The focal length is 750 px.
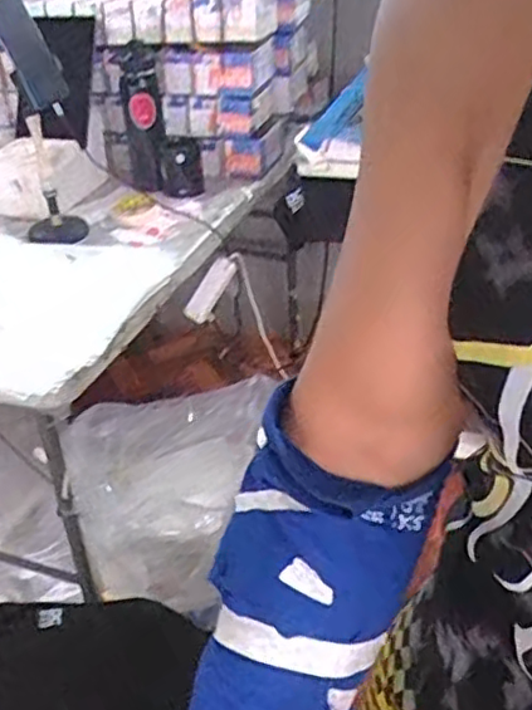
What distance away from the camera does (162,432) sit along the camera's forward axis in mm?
1410

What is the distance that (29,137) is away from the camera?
139.7 centimetres

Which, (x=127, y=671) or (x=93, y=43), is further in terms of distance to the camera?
(x=93, y=43)

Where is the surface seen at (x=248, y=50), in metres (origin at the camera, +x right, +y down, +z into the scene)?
(-0.036, -0.593, 1.475)

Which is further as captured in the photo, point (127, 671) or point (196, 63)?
point (196, 63)

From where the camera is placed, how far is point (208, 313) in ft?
4.871

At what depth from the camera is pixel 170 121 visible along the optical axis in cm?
151.0

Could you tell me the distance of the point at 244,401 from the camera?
4.610ft

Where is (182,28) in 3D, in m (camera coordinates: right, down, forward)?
(-0.163, -0.636, 1.466)

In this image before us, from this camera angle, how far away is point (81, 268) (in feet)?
4.050

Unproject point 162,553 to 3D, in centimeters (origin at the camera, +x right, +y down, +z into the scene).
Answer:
(-16.1, 30.9, 115.0)

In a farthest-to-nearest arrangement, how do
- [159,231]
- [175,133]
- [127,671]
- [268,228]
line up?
[268,228] > [175,133] > [159,231] > [127,671]

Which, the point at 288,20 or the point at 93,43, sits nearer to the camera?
the point at 93,43

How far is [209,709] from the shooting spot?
391 millimetres

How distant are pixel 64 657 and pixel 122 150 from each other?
104.0 cm

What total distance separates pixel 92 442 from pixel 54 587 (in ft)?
0.861

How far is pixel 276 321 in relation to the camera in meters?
2.286

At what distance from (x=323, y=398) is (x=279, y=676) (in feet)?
0.469

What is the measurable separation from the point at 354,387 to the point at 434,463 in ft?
0.225

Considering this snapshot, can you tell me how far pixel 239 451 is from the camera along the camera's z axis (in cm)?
144.2

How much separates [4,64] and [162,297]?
69.9cm

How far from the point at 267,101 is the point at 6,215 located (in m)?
0.584

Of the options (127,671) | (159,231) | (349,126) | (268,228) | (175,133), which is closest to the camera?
(127,671)
